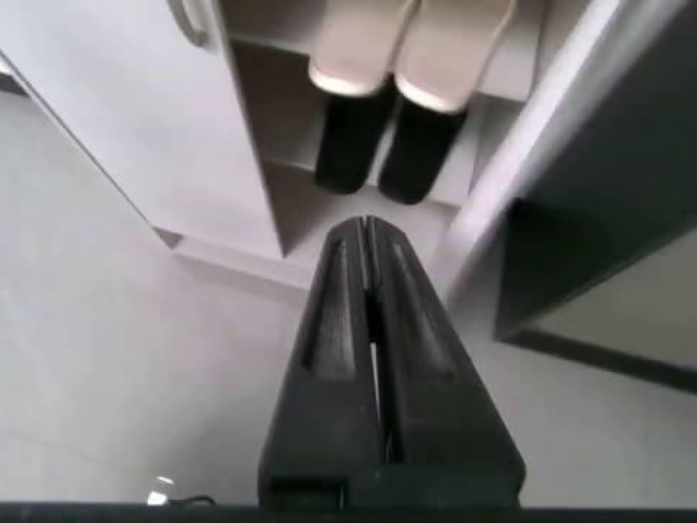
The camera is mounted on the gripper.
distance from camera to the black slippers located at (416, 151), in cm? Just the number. 71.0
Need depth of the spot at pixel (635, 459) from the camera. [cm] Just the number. 99.2
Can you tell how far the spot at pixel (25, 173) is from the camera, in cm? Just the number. 113.1
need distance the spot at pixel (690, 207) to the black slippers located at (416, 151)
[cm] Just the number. 36.2
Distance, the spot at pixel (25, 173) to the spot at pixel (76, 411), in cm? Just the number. 59.7
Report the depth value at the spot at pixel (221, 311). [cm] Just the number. 103.0
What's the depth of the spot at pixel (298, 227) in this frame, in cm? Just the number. 93.8
